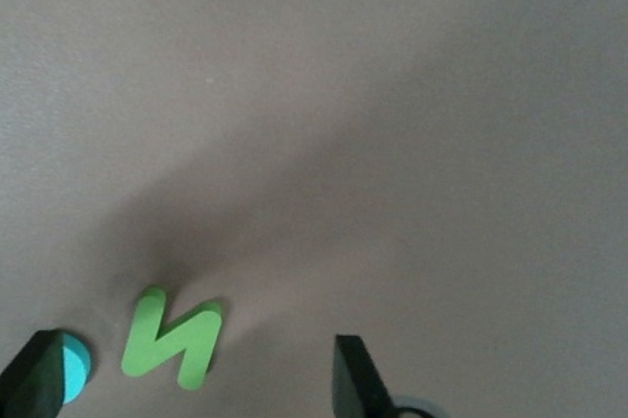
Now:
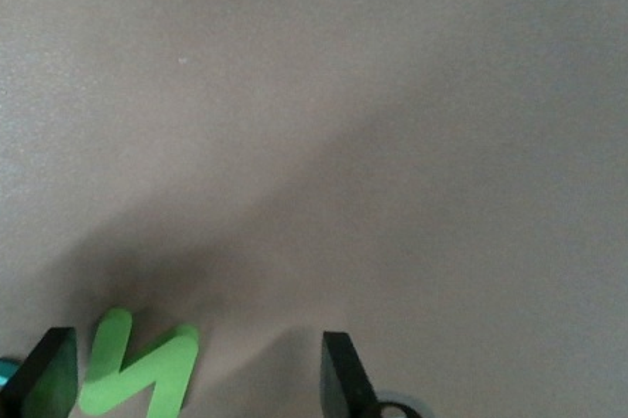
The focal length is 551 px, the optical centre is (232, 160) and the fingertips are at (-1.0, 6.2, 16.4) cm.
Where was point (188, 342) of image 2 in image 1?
[213, 316]
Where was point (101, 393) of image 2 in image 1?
[139, 358]
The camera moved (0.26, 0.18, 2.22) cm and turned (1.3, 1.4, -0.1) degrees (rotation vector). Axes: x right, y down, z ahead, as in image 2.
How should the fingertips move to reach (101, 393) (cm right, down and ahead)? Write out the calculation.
Match in image 1: (139, 358)
Lens distortion: small
Corrected for the turn = (139, 358) rotated by (-1.3, -1.4, 0.1) degrees = (124, 373)
Disparity in x = 124 − 101 = 23 px
Pixels from centre = 124 − 232 = -108 px
Depth = (focal length × move right − pixels from centre × move ahead) ÷ disparity = (551 × 0.26 − (-108) × 2.22) ÷ 23 = (143.26 − (-239.76)) ÷ 23 = 383.02 ÷ 23 = 16.7 cm
Right of the camera = (x − centre x) × depth ÷ focal length = (101 − 232) × 16.7 ÷ 551 = -4.0 cm
Down from the camera = (y − centre y) × depth ÷ focal length = (393 − 160) × 16.7 ÷ 551 = 7.1 cm
From the fingertips = (right, down, depth) − fingertips = (-4.0, 7.1, 16.7) − (-1.0, 6.2, 16.4) = (-3.0, 0.9, 0.3) cm
Between the fingers? maybe
